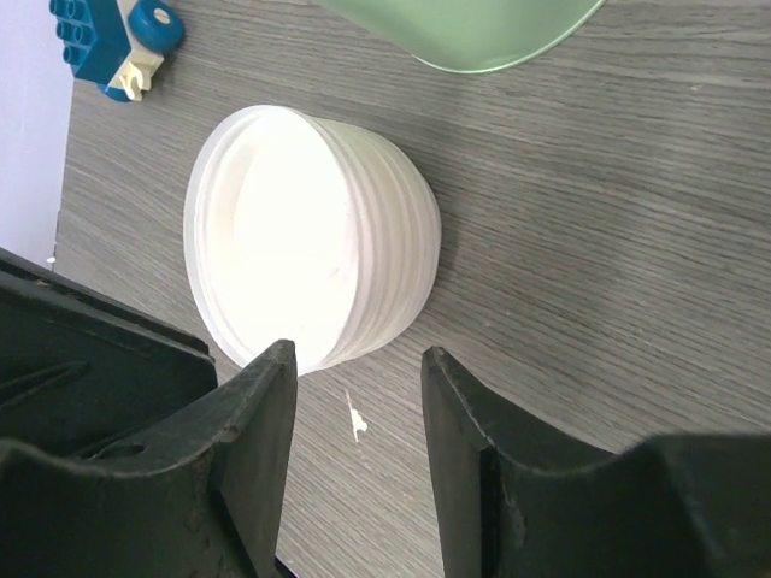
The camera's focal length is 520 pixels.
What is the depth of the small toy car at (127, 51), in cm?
26.5
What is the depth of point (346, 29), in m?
0.223
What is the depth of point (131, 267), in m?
0.347
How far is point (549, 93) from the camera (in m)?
0.173
